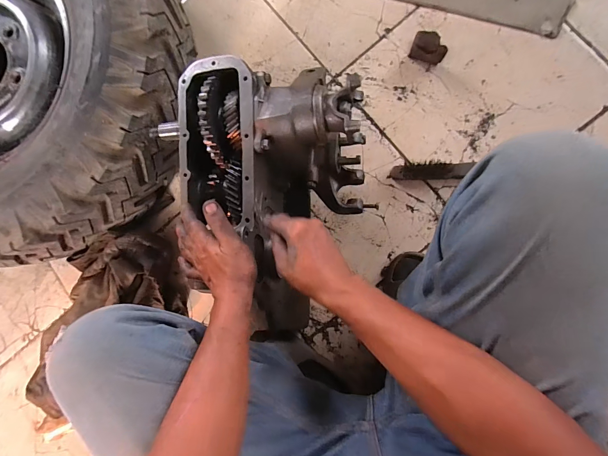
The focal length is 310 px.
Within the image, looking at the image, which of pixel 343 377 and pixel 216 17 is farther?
pixel 216 17

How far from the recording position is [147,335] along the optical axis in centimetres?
34.7

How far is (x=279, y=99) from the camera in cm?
44.7

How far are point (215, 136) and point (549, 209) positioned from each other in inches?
16.69

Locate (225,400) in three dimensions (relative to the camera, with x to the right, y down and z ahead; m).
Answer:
(-0.079, 0.173, 0.313)

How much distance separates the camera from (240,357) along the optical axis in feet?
1.135

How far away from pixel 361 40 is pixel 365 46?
0.051 ft

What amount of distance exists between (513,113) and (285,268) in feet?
1.871

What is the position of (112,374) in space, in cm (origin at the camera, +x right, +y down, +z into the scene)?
(-19.3, 14.8, 31.4)

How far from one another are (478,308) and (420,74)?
1.751ft

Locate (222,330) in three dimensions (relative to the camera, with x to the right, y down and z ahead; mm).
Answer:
(-93, 117, 354)

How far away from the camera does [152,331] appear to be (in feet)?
1.162

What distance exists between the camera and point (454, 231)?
0.313 meters

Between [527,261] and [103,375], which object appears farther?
[103,375]

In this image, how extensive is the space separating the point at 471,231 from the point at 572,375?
160mm

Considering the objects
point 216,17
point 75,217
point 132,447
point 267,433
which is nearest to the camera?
point 132,447

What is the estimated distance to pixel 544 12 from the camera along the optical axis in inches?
23.59

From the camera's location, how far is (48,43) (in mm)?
600

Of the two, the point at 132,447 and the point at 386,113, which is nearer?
the point at 132,447

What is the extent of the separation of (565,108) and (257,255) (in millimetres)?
661

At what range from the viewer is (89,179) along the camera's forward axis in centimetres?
52.7

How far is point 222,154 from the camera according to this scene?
0.482 m

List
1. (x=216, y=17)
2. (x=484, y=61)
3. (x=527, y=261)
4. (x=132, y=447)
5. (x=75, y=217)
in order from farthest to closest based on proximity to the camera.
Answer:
(x=216, y=17)
(x=484, y=61)
(x=75, y=217)
(x=132, y=447)
(x=527, y=261)
